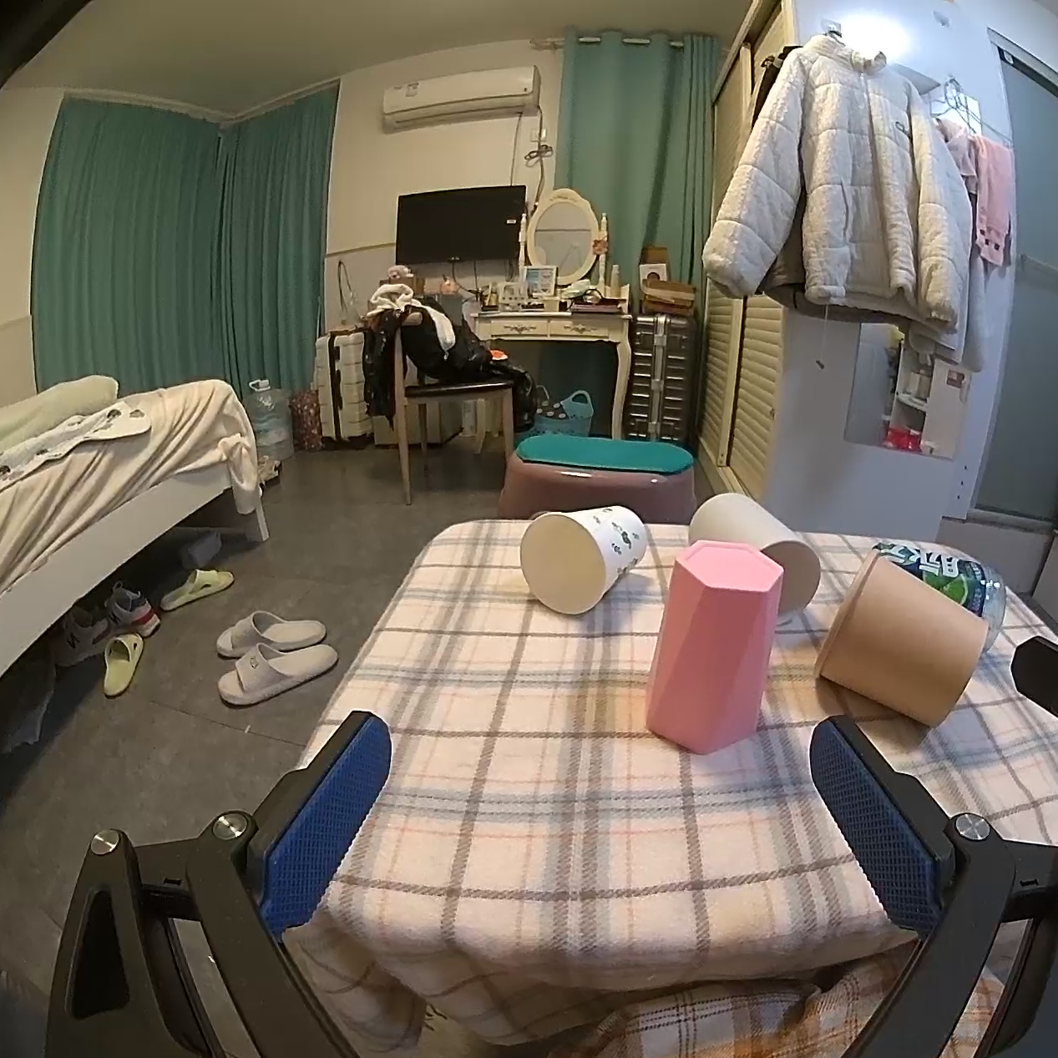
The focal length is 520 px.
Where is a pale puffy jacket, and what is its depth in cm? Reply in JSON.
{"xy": [848, 176], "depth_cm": 77.0}
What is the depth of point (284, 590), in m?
1.28
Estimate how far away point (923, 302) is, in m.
0.85
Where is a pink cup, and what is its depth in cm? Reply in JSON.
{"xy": [715, 648], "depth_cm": 22.9}
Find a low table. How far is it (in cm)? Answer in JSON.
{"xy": [585, 802], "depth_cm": 22.2}
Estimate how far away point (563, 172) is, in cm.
212.8
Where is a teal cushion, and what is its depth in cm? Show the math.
Location: (604, 454)
Edge pixels: (518, 446), (692, 461)
Size in pixels = sqrt((692 - 518)^2 + (461 - 446)^2) = 175 px
Physical size ≈ 31.0 cm
Depth = focal length * physical size / size in pixels = 520 * 31.0 / 175 = 92.1 cm
